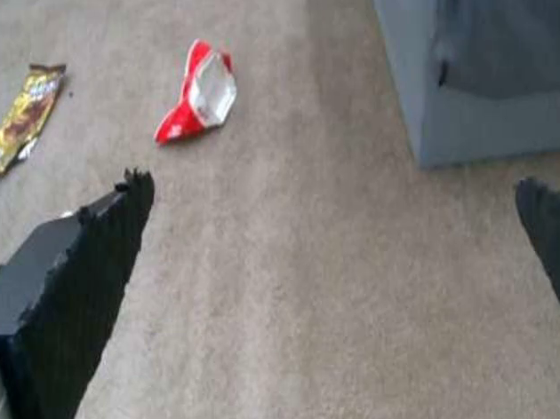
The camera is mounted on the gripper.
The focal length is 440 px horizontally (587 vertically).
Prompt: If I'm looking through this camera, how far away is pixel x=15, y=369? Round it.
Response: ~7 centimeters

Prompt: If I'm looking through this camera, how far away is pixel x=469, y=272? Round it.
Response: ~50 centimeters

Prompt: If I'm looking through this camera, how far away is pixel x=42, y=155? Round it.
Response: ~74 centimeters

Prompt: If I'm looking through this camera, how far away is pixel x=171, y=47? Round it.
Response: ~84 centimeters

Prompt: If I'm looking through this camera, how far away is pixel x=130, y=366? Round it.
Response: ~52 centimeters

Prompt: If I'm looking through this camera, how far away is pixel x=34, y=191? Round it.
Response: ~70 centimeters

